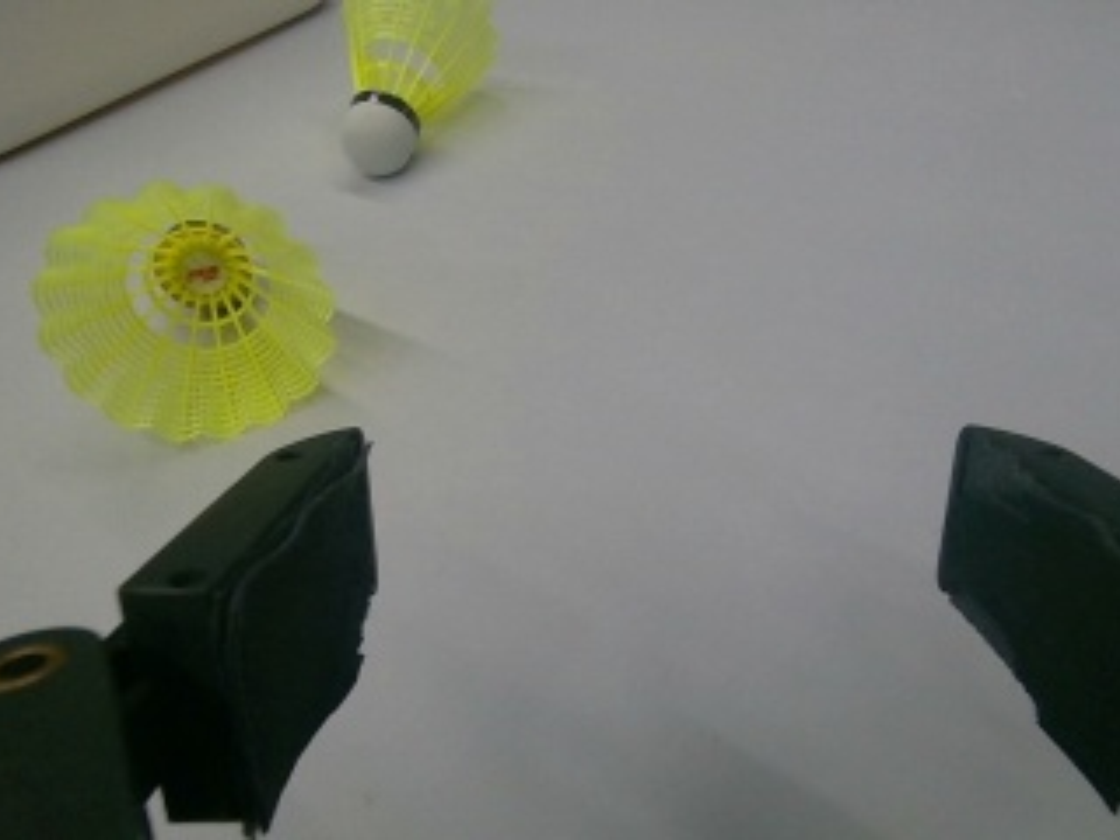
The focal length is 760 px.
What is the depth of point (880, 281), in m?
0.216
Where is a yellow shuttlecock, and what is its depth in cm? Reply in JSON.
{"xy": [180, 288], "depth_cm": 20.8}
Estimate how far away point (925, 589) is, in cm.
14.8
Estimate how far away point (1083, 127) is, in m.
0.264
